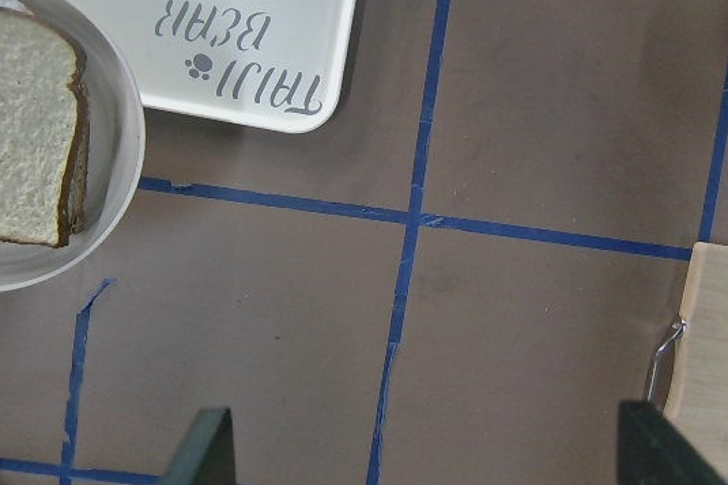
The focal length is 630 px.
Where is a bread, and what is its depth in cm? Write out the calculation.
Position in the image: (12, 128)
Endpoints: (12, 10), (12, 241)
Span in pixels = 241 - 10 = 231 px
Actual span ≈ 12.7 cm
Depth = focal length · actual span / span in pixels = 630 · 12.7 / 231 = 34.6 cm
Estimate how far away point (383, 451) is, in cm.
51.2
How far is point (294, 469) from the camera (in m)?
0.509
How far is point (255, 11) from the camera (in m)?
0.478
